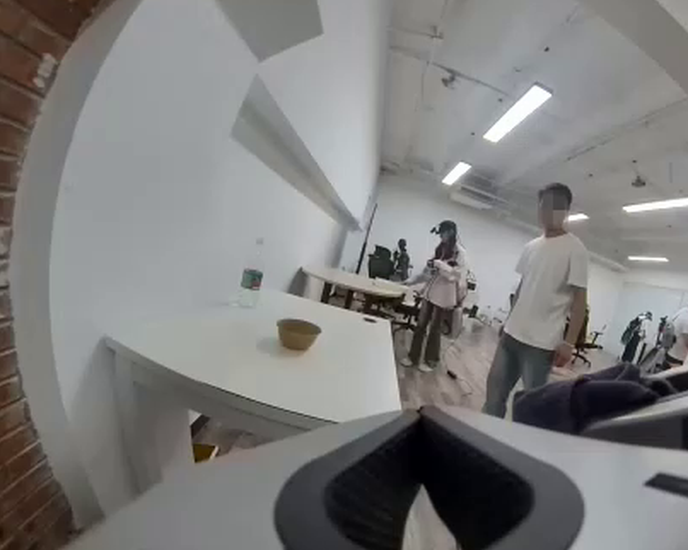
the spot at (581, 115) depth from viewpoint:
179 cm
farther one between the spot at (294, 269) and the bowl at (299, 333):
the spot at (294, 269)
estimated depth of the spot at (623, 149):
177 cm
camera-to-spot at (342, 110) distance:
177 cm
Distance (the spot at (584, 134), the bowl at (299, 333)):
369 cm
true distance the spot at (623, 149) to the spot at (581, 115):
80 cm
the spot at (547, 62) depth (from camera):
147 cm
